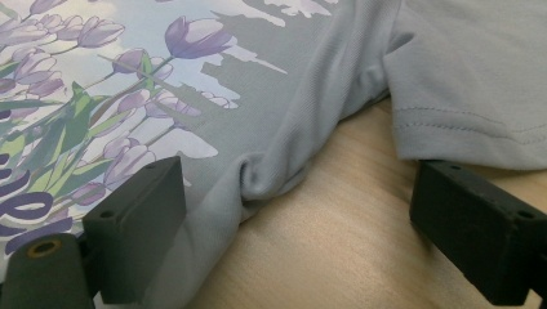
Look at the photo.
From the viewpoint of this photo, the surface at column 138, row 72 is 131 millimeters away.
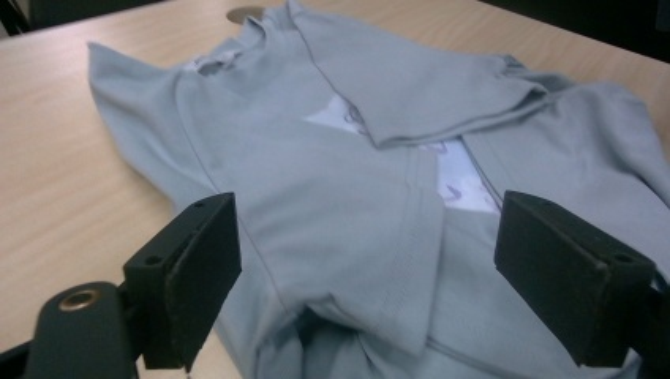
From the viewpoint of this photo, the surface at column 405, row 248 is 144 millimeters away.
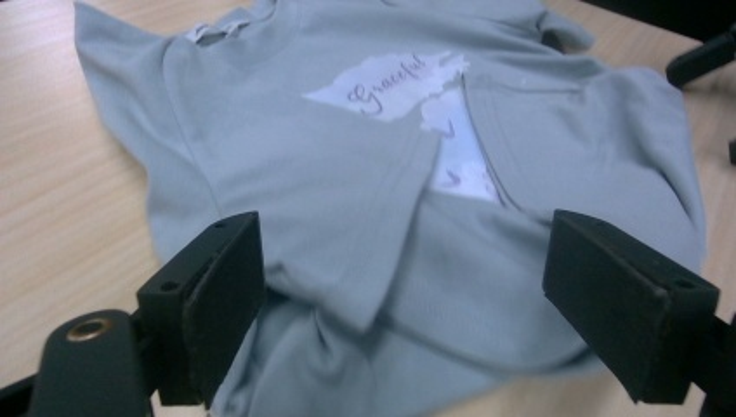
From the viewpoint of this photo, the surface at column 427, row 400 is 130 millimeters away.
